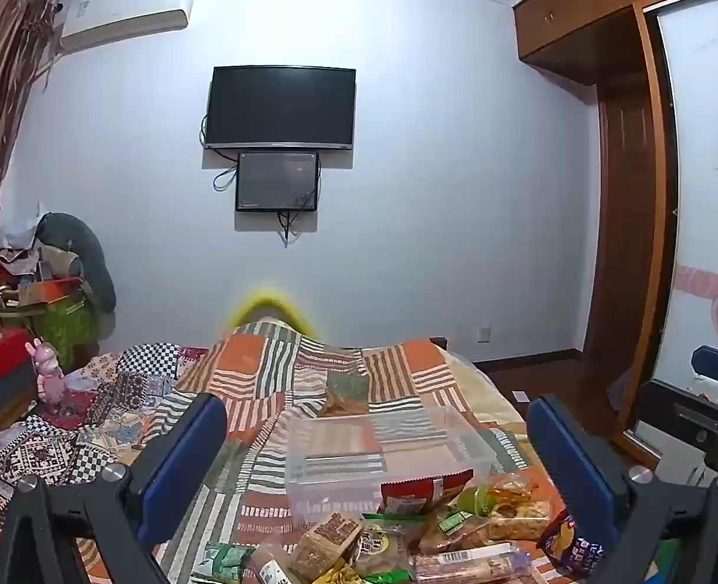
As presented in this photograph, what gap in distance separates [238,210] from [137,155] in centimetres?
66.7

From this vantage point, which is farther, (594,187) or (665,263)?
(594,187)

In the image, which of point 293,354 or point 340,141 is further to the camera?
point 340,141

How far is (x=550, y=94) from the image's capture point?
1.91m

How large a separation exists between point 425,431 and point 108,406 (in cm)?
90.2

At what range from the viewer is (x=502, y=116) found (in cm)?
187.4

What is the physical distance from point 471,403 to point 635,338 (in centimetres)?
172.0

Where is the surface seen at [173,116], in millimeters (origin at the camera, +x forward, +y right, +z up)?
(1526, -967, 901)

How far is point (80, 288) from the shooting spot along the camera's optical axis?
1.44 meters

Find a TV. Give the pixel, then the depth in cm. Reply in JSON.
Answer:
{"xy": [280, 107], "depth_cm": 157.3}

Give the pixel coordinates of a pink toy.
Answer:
(49, 372)

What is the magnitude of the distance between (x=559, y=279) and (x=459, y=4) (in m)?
1.95

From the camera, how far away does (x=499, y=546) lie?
28.0cm

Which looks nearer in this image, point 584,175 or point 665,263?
point 665,263

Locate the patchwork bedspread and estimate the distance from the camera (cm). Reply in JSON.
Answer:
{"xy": [319, 378], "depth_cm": 86.4}

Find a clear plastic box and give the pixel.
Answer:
(377,460)

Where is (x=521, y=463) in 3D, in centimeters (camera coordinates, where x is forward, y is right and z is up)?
(46.5, 24.3, -26.1)

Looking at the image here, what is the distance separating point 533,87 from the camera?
1.87 m

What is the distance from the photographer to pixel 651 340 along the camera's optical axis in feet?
3.63

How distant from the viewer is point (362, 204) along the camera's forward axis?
5.992ft

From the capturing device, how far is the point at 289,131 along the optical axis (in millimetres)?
1607
